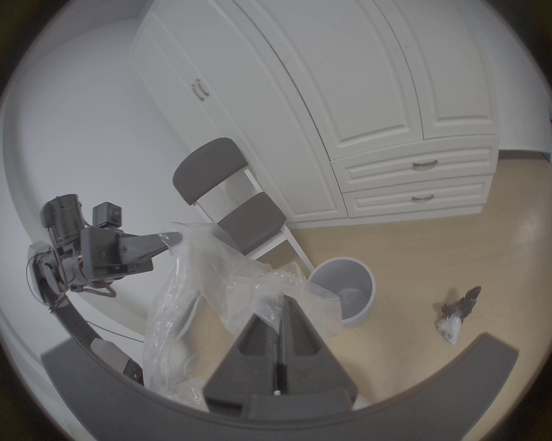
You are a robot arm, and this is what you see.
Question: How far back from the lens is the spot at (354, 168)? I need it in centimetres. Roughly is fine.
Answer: It's roughly 59 centimetres from the lens.

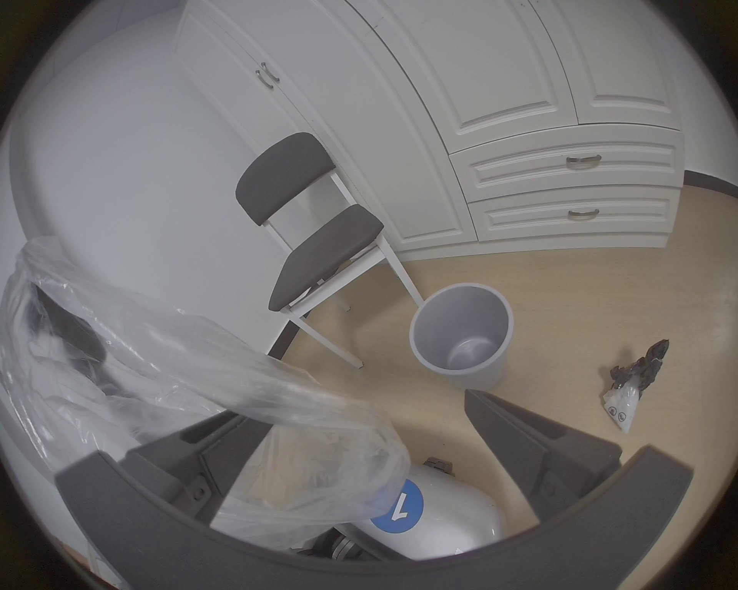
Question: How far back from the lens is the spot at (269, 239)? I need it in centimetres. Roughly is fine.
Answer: It's roughly 109 centimetres from the lens.

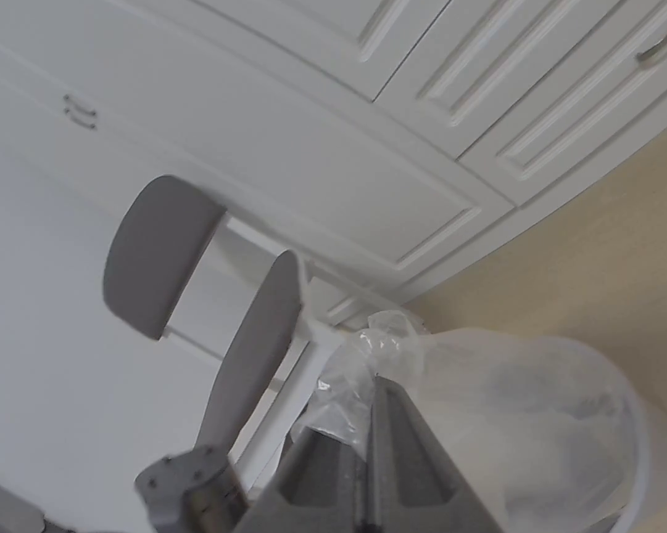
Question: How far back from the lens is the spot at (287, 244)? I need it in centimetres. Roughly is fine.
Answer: It's roughly 86 centimetres from the lens.

